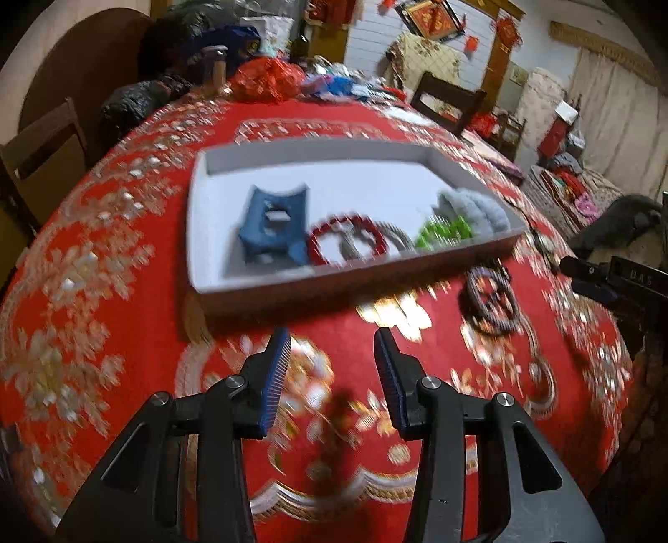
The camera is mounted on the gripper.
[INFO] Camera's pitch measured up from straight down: 42 deg
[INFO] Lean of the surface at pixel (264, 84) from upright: 40 deg
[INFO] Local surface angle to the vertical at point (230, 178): 87 deg
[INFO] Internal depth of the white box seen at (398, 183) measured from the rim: 0.032 metres
